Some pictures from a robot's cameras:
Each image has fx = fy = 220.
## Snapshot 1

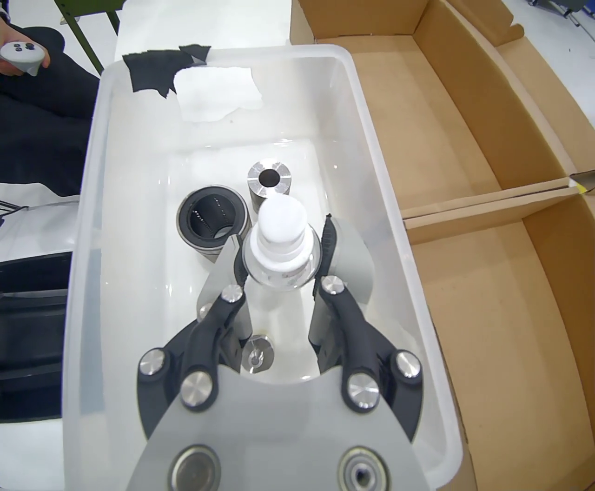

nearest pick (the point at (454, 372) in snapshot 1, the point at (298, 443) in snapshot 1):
the point at (298, 443) in snapshot 1
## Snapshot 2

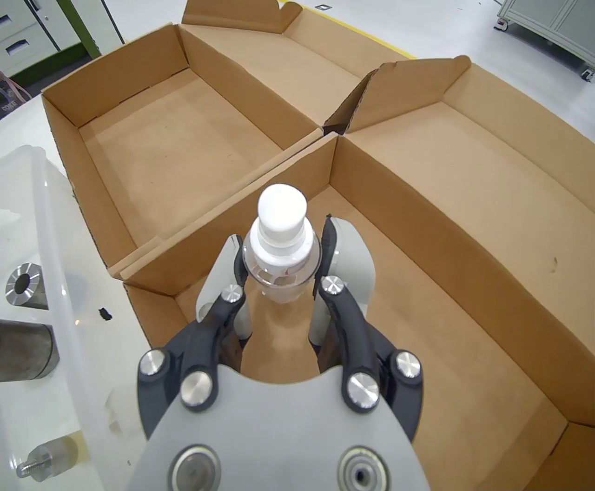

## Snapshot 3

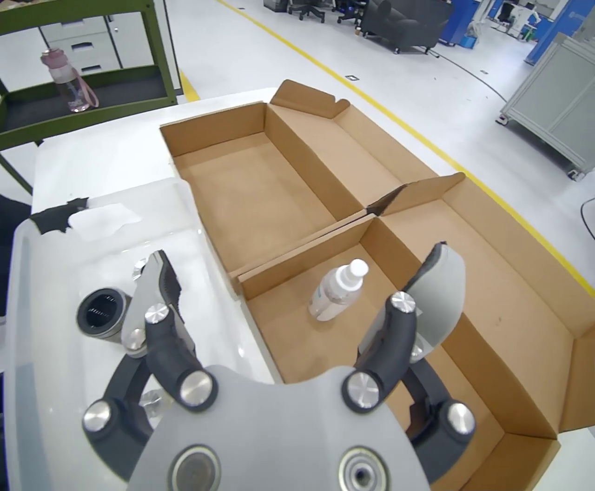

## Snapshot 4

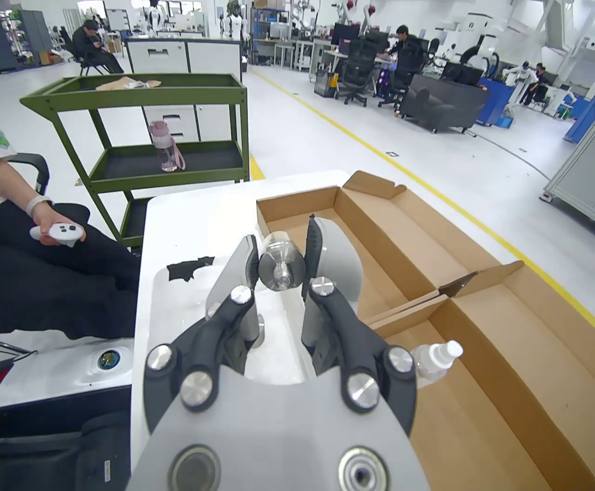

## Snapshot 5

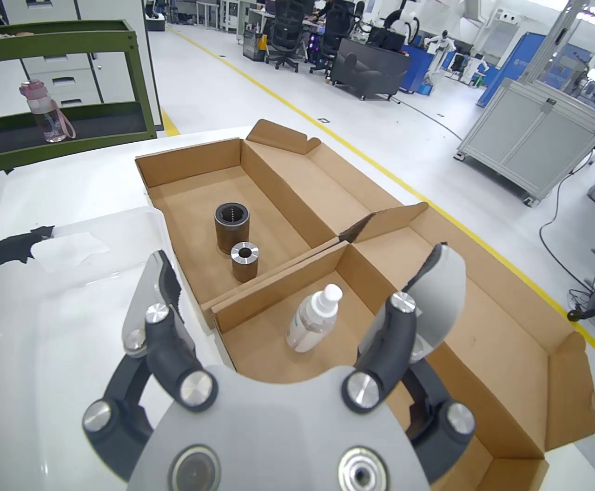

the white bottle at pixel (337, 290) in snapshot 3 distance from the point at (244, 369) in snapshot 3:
16cm
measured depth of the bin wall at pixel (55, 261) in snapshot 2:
13cm
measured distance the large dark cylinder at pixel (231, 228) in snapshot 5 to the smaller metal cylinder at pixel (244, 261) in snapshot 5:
5cm
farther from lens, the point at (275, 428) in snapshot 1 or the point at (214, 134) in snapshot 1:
the point at (214, 134) in snapshot 1
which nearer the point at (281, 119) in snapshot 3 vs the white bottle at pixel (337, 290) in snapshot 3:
the white bottle at pixel (337, 290) in snapshot 3
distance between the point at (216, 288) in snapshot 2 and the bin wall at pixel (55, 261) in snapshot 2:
12cm
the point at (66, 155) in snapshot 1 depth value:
38cm
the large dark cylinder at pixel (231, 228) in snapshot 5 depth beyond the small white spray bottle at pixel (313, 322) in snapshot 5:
10cm
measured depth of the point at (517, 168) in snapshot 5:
183cm
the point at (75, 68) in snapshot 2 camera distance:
74cm
